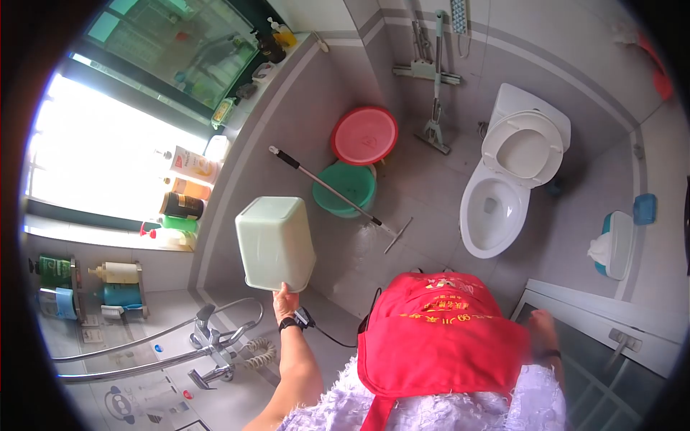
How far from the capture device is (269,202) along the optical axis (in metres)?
0.60

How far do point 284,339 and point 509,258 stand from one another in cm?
138.1

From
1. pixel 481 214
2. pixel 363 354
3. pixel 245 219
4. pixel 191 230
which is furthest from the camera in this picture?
pixel 481 214

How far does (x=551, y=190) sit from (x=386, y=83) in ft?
4.11

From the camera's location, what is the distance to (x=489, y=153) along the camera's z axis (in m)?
0.85

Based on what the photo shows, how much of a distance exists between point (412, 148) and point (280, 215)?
1155 mm

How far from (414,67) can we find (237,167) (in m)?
0.94

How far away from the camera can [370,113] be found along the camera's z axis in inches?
51.10

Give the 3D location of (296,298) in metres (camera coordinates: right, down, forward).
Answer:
(-0.205, 0.221, 0.625)

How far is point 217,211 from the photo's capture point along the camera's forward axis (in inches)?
29.17

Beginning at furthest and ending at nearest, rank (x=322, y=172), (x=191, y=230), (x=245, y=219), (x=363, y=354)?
(x=322, y=172) > (x=191, y=230) > (x=245, y=219) > (x=363, y=354)

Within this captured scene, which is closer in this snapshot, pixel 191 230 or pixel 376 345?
pixel 376 345

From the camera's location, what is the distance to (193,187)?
62.4cm

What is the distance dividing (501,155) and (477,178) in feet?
0.62

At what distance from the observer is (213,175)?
0.70 metres

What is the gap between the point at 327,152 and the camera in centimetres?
119.0

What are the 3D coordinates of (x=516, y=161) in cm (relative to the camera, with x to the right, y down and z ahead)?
(65.2, -27.3, 75.8)

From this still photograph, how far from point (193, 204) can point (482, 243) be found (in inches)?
50.34

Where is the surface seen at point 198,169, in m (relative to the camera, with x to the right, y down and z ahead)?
(-0.581, -0.197, 0.603)

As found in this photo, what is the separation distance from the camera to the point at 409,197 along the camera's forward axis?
4.716 feet

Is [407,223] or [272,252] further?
[407,223]

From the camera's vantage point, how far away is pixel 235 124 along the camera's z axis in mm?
687
